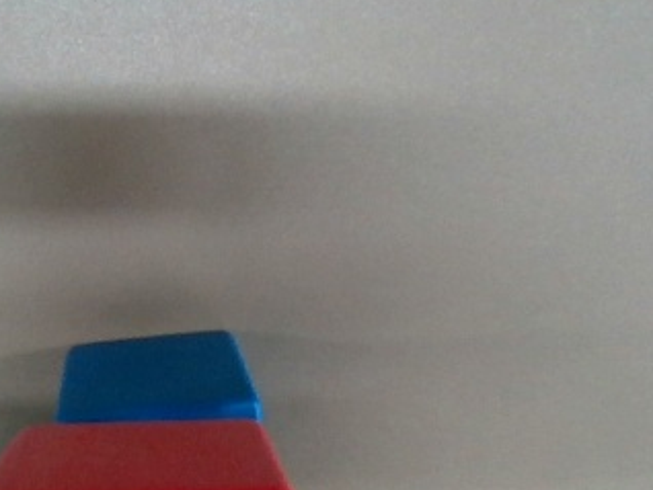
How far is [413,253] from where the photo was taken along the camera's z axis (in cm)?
23.8

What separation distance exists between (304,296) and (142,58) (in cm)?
8.1

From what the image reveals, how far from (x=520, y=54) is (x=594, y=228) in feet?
0.188

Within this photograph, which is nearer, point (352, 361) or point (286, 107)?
point (286, 107)

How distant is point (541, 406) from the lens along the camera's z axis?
0.261 m

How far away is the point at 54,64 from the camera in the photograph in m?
0.201

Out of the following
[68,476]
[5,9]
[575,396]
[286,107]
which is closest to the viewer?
[68,476]

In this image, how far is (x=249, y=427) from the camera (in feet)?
0.512

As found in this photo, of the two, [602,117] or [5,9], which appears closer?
[5,9]

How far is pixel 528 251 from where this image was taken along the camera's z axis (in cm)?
24.7

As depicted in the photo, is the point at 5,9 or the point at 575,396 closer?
the point at 5,9

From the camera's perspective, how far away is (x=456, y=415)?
254 mm

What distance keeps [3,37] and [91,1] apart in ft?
0.081

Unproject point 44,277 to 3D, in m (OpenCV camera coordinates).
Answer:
(-0.079, 0.009, 0.213)

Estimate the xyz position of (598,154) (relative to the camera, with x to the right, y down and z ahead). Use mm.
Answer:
(77, -26, 244)

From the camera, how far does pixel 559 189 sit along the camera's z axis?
0.801 ft

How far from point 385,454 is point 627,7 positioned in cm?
14.6

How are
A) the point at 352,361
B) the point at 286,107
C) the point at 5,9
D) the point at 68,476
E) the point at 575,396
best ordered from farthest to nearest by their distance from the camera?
1. the point at 575,396
2. the point at 352,361
3. the point at 286,107
4. the point at 5,9
5. the point at 68,476

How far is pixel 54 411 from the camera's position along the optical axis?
8.75 inches

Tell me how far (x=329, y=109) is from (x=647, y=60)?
0.092 metres

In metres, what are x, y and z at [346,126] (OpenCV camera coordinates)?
(0.005, -0.033, 0.224)

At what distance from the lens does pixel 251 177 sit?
0.221 m

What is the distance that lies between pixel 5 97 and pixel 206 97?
0.174 feet
